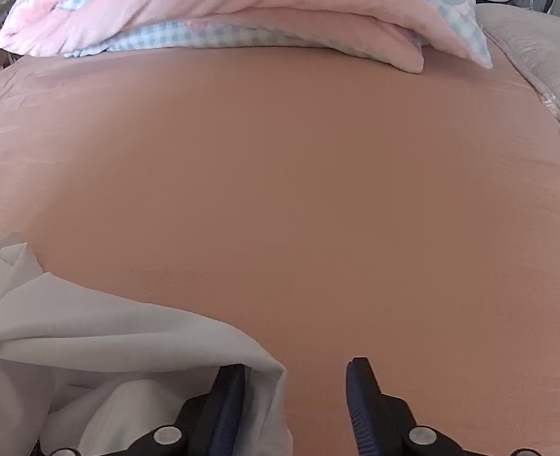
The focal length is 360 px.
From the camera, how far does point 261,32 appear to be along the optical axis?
1.778 ft

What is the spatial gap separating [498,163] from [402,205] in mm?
141

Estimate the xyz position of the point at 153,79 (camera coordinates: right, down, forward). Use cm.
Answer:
(-20.4, -24.5, 52.4)

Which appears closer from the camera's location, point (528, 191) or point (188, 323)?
point (188, 323)

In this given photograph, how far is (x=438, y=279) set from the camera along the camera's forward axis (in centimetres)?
24.0

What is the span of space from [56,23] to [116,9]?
17.1 cm

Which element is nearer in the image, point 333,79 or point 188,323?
point 188,323

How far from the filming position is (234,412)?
0.297 ft

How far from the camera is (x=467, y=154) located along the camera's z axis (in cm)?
33.6

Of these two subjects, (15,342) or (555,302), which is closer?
(15,342)

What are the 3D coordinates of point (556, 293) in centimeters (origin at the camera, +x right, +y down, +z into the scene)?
(22.0, 4.4, 22.0)

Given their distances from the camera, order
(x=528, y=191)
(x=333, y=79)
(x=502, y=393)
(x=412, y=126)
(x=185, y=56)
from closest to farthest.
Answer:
1. (x=502, y=393)
2. (x=528, y=191)
3. (x=412, y=126)
4. (x=333, y=79)
5. (x=185, y=56)

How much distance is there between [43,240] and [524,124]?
0.582 m

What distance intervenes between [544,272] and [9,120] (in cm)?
86.3

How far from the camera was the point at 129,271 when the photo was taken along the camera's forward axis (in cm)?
27.0

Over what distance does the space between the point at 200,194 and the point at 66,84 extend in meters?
0.535

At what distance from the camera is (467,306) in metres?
0.223

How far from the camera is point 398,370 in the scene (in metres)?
0.199

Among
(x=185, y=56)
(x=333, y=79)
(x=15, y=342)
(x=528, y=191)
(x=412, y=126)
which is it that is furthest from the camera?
(x=185, y=56)

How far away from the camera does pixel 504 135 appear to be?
36.1 centimetres

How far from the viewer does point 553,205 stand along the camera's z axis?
0.927ft

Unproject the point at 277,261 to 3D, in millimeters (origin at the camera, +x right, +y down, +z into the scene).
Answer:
(-2, 25, 263)

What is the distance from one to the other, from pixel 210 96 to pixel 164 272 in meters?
0.282
